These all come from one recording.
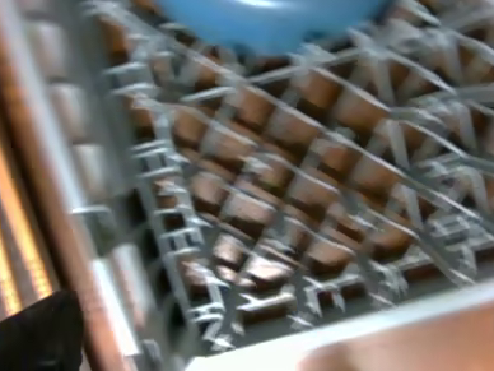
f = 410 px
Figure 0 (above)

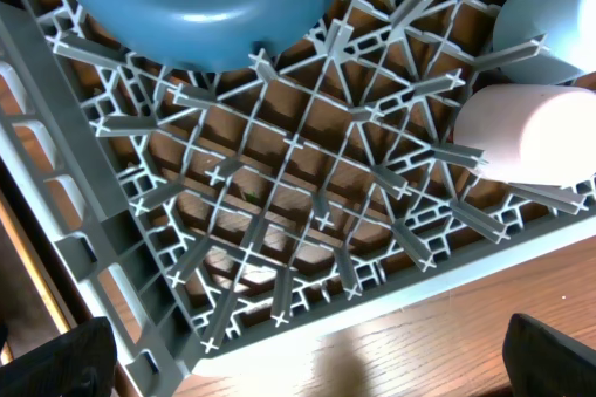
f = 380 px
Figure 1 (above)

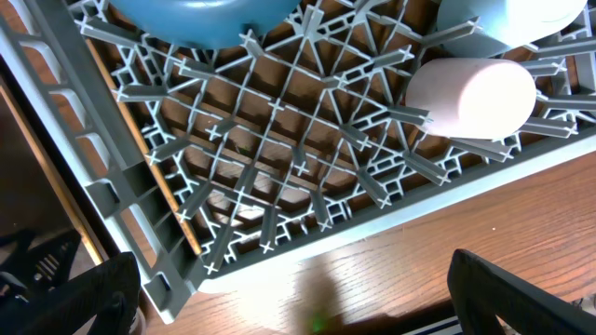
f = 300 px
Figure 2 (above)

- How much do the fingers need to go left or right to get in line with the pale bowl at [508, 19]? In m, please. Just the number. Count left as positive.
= -0.150
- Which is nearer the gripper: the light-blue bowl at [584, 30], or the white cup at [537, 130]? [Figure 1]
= white cup
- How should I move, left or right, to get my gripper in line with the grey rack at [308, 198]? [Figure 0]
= right
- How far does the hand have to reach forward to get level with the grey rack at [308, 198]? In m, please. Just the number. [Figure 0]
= 0.231
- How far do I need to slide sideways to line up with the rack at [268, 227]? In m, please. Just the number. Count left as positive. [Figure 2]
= +0.027
